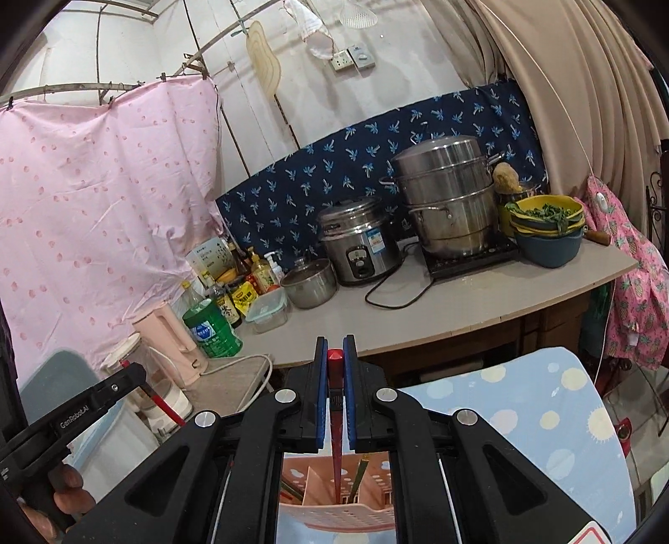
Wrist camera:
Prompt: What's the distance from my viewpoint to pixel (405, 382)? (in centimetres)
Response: 72.1

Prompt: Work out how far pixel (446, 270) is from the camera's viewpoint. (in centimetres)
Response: 67.2

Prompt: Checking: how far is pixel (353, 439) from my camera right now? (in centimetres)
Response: 6.2

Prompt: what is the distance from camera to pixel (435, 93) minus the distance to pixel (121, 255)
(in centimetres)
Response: 21.6

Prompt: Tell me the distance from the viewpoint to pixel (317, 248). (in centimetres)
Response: 117.1

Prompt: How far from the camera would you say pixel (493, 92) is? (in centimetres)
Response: 65.8

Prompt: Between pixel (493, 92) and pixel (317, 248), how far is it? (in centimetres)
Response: 103.4

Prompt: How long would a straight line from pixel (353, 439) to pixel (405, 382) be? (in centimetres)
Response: 73.7

